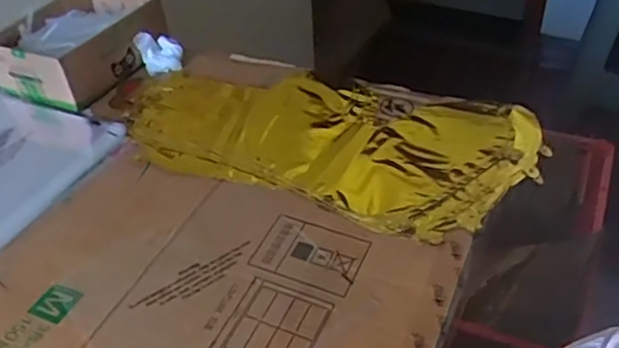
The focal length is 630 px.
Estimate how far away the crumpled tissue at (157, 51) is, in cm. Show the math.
Edges: (137, 48), (183, 49)
Actual size ≈ 5.7 cm
Size in pixels = √((183 - 137)² + (49 - 48)²) = 46 px
Depth = focal length · actual size / size in pixels = 630 · 5.7 / 46 = 78.1 cm
